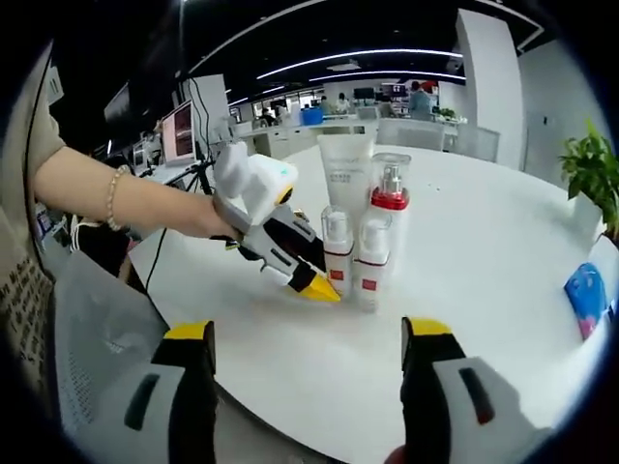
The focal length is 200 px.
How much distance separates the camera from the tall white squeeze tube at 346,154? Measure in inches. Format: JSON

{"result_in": 7.7}

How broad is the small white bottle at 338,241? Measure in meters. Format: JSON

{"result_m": 0.028}

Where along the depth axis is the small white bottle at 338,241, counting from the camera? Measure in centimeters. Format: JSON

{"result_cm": 19.4}

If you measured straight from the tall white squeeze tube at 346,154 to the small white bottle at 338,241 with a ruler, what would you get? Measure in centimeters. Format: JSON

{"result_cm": 8.9}

